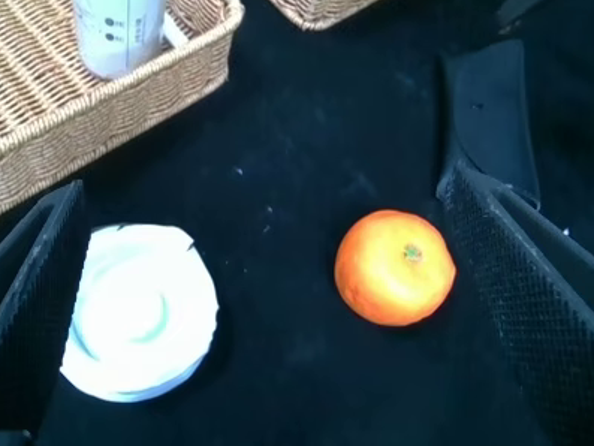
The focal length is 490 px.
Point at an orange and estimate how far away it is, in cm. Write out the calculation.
Location: (395, 270)
Edge pixels: (342, 242), (446, 295)
Size in pixels = √((446 − 342)² + (295 − 242)²) = 117 px
Actual size ≈ 7.1 cm
Depth = focal length × actual size ÷ size in pixels = 490 × 7.1 ÷ 117 = 29.7 cm
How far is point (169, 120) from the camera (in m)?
0.38
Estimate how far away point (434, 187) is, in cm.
38.5
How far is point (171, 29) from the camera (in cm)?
39.5
